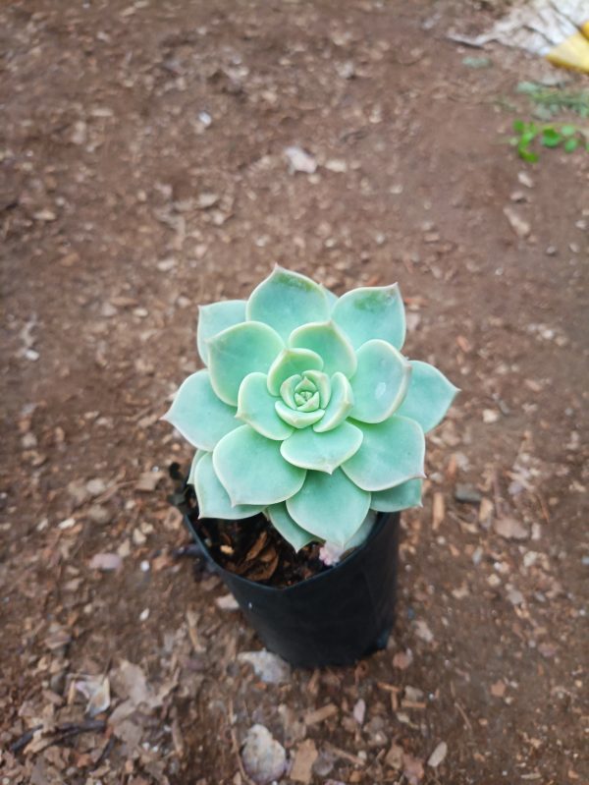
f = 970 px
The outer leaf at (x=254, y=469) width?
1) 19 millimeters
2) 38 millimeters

2

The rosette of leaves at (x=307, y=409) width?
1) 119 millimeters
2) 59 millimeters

1

